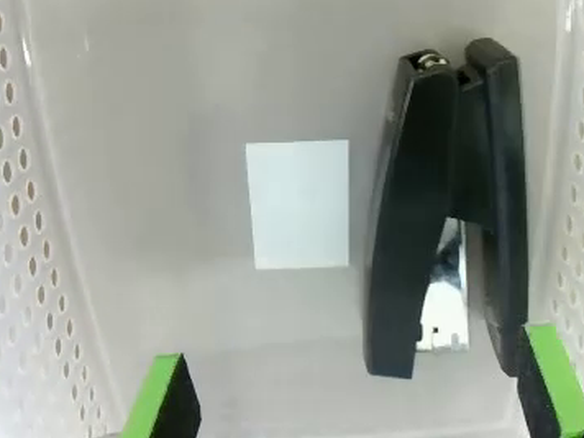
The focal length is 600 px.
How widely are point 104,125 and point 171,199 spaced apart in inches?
1.41

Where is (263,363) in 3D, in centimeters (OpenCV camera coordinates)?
(-1.2, 6.0, 24.4)

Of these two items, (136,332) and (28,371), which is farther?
(136,332)

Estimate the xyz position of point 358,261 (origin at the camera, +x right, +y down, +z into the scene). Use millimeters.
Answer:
(25, 16, 222)

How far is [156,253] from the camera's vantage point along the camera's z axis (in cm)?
22.1

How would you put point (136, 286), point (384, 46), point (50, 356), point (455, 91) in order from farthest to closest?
point (136, 286)
point (50, 356)
point (384, 46)
point (455, 91)

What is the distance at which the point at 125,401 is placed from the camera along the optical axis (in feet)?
0.842

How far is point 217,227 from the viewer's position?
21.6 cm

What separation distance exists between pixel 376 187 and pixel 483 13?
0.222 feet

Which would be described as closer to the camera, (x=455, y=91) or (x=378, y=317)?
(x=455, y=91)

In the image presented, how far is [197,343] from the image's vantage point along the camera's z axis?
0.787ft

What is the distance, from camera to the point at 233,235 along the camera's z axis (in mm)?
217

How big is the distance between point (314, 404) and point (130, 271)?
99 millimetres

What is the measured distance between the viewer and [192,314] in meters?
0.233

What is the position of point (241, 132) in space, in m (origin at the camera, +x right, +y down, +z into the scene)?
(-0.017, -0.029, 0.200)

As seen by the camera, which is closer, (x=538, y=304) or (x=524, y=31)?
(x=524, y=31)

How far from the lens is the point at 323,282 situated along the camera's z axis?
0.226 metres

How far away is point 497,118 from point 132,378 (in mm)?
184

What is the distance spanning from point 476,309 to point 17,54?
196 millimetres

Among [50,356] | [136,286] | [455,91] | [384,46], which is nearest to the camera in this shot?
[455,91]

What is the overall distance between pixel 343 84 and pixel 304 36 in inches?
0.81

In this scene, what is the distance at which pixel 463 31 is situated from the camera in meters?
0.183

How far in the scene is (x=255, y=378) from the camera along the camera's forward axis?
0.248 metres
